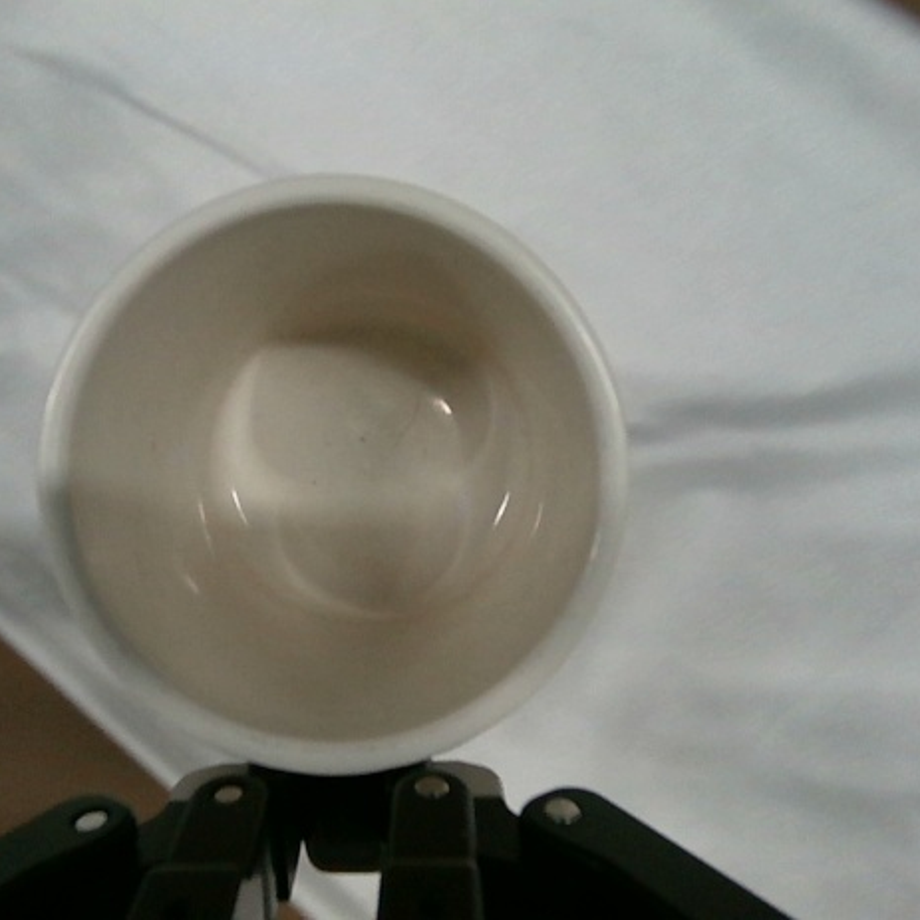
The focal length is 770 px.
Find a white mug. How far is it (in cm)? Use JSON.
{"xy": [330, 467], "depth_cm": 17.5}
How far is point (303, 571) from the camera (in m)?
0.17
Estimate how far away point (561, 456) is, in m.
0.17
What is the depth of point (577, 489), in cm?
16.6
